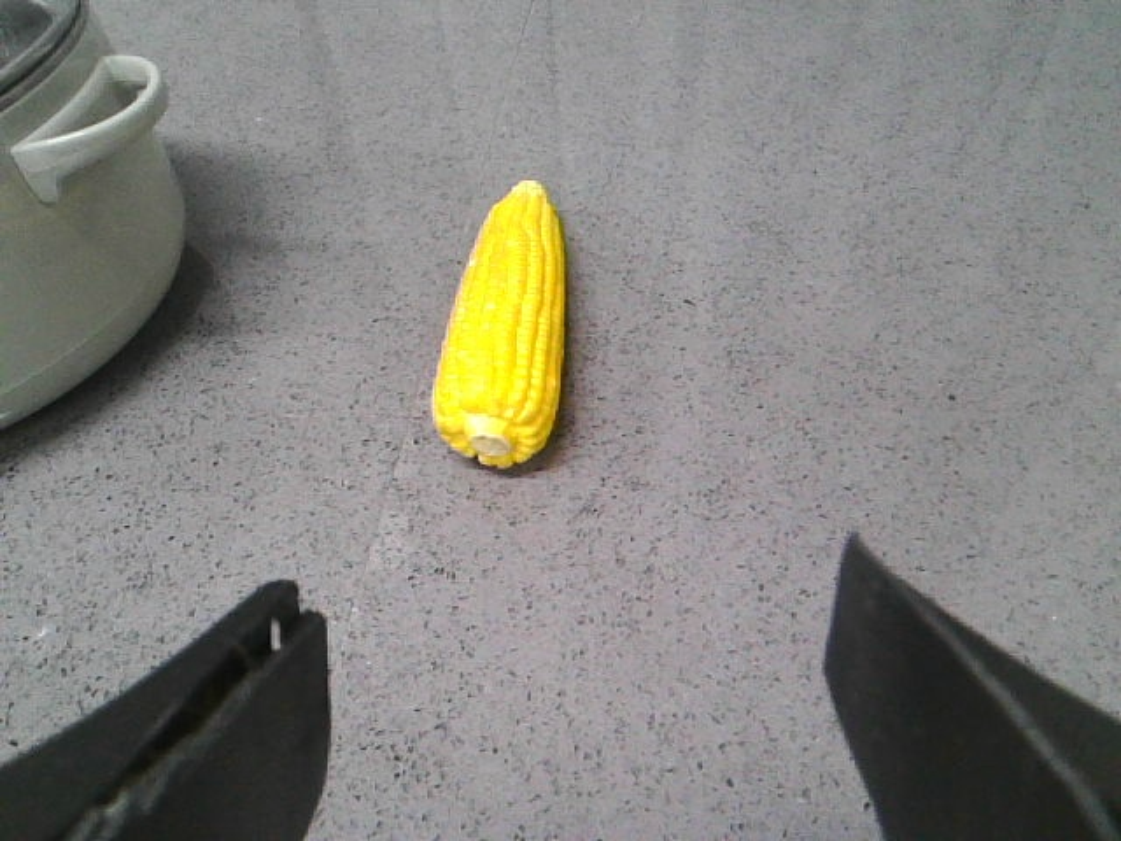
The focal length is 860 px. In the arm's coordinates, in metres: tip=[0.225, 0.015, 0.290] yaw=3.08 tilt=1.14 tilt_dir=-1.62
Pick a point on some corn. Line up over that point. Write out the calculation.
Corn: pixel (505, 335)
Spot straight below the gripper: below the image
Offset right in the image ~ -0.031 m
Offset up in the image ~ 0.208 m
Image right, in the arm's axes = (cos(yaw), sin(yaw)) = (cos(3.08), sin(3.08)) = (-0.998, 0.062)
Image up, in the arm's axes = (-sin(yaw), cos(yaw)) = (-0.062, -0.998)
Move = offset right * image right + offset up * image up = -0.031 * (-0.998, 0.062) + 0.208 * (-0.062, -0.998) = (0.018, -0.210) m
New position = tip + move = (0.225, 0.015) + (0.018, -0.210) = (0.243, -0.195) m
Length of the move = sqrt(0.018**2 + (-0.210)**2) = 0.211 m
Lined up before the move (within 0.02 m)? 0.211 >= 0.02, so no
